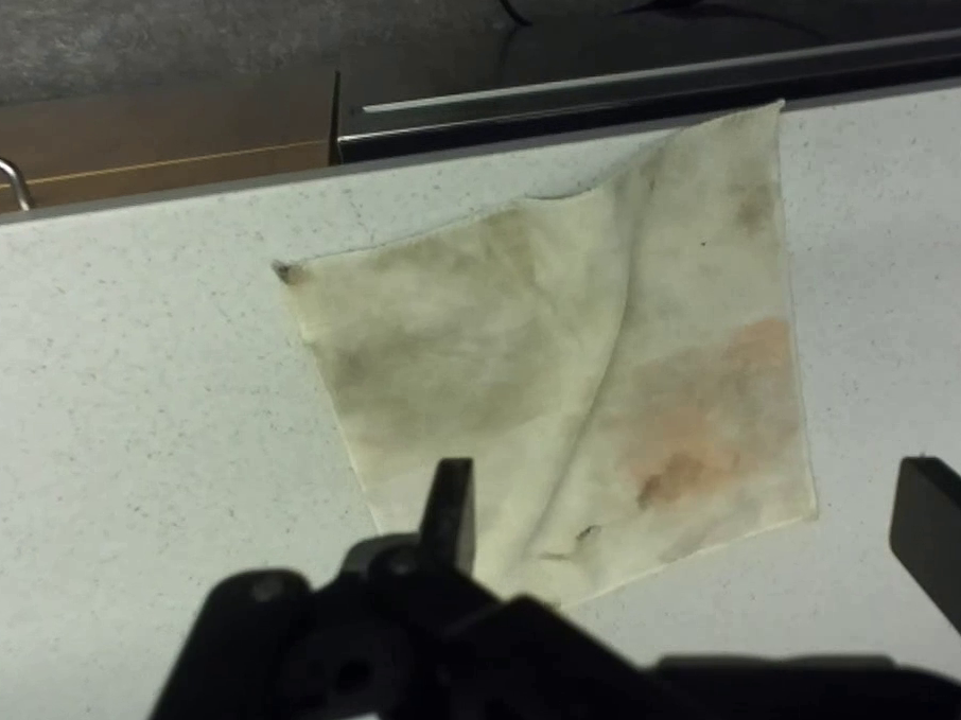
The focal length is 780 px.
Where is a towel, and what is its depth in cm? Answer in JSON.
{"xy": [527, 350], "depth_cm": 44.4}
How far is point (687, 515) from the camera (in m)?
0.520
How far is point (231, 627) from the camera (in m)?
0.100
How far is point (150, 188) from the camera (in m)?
0.472
